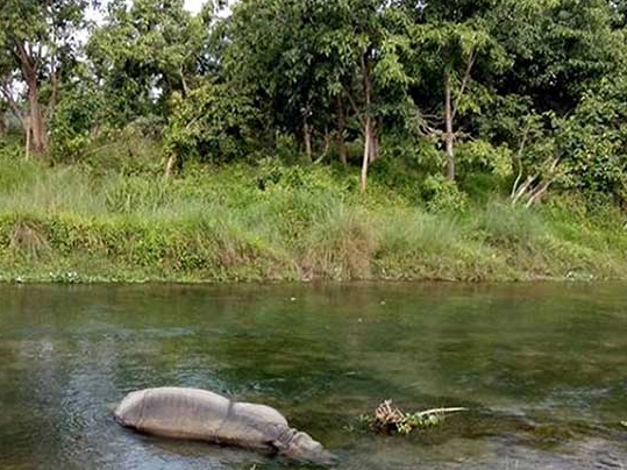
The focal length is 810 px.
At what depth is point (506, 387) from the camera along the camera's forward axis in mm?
7748

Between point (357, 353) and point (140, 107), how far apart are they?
42.0 ft

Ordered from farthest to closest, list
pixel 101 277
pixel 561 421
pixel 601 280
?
pixel 601 280
pixel 101 277
pixel 561 421

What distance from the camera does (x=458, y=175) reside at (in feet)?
65.8

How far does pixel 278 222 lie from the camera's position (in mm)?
15109

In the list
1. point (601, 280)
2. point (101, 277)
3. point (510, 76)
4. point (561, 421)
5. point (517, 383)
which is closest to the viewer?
point (561, 421)

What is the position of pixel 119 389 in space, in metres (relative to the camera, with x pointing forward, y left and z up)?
(7.29, 1.78, -1.41)

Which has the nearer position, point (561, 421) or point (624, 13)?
point (561, 421)

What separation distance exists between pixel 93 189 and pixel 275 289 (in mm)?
4996

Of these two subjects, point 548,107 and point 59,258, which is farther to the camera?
point 548,107

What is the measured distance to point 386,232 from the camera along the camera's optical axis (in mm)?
15045

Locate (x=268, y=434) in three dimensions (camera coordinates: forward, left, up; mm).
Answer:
(5697, 324, -1425)

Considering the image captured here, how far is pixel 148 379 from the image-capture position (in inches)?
299

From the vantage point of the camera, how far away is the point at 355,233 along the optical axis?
14.7 metres

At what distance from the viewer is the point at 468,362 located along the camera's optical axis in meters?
8.75

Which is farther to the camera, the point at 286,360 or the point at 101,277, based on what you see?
the point at 101,277

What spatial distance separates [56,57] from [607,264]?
13.5m

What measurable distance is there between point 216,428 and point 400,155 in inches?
557

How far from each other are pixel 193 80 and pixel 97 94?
2364 millimetres

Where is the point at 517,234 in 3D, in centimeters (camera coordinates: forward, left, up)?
(1628, -407, 0)

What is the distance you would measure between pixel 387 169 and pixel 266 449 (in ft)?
46.4

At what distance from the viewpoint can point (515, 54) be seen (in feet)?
62.0

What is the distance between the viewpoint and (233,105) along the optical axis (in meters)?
18.7
